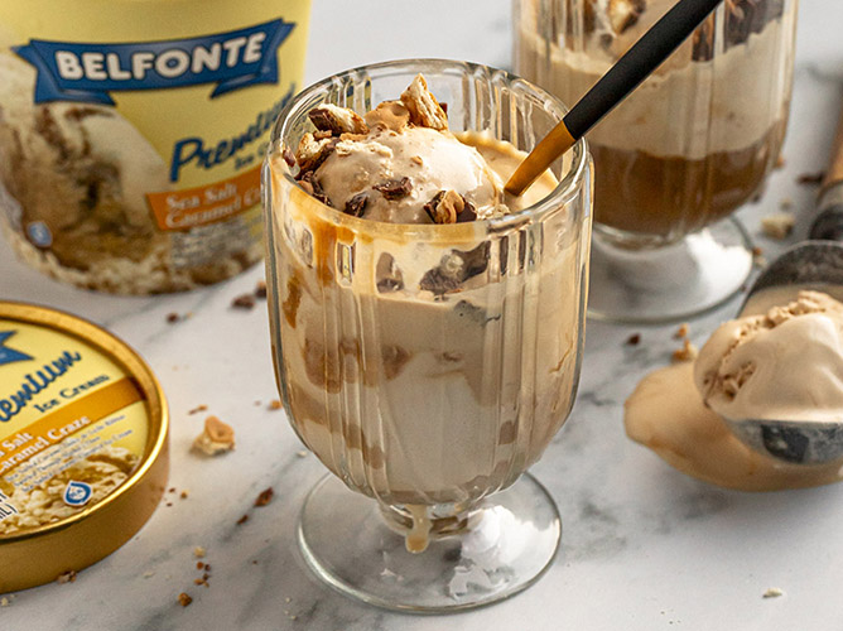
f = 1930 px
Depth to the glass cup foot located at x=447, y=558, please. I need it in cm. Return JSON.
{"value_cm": 51.5}
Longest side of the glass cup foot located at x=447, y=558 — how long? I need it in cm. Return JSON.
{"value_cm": 6.9}
